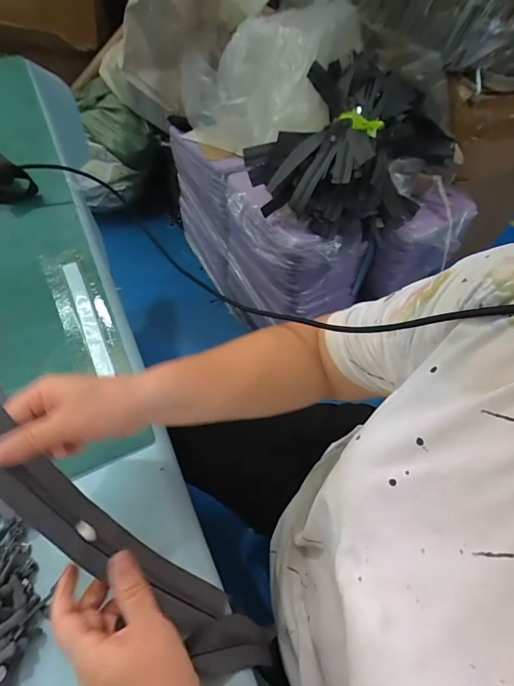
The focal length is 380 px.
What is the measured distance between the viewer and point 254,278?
108.4 cm

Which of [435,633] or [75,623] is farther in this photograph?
[75,623]

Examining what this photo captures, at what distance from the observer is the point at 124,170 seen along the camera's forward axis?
139.8cm

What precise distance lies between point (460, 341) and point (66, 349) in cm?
42.1

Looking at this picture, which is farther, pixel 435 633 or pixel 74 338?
pixel 74 338

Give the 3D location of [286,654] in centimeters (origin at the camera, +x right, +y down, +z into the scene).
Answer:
(3.4, 35.4, 43.3)

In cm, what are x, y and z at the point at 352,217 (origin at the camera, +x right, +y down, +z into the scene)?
(22.2, -29.2, 89.1)

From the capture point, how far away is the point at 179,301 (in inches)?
54.96

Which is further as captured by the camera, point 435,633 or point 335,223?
point 335,223

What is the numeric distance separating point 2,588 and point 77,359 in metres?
0.23

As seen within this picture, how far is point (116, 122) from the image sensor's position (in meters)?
1.31

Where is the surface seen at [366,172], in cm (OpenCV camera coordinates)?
(23.6, -36.7, 82.0)

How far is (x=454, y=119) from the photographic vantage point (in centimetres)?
101.5

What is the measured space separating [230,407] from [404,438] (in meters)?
0.18

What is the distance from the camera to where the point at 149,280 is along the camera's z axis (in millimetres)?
1371

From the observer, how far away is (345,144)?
0.83 m

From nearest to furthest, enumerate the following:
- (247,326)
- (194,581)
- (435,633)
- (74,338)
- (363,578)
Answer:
(435,633)
(363,578)
(194,581)
(74,338)
(247,326)

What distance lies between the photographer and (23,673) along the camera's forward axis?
311 millimetres

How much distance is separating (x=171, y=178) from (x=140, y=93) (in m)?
0.30

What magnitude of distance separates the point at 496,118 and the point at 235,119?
66.5 cm

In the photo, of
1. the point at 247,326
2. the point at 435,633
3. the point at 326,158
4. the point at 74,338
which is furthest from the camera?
the point at 247,326

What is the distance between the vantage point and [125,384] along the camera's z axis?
0.33 m

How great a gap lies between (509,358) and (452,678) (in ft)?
0.57
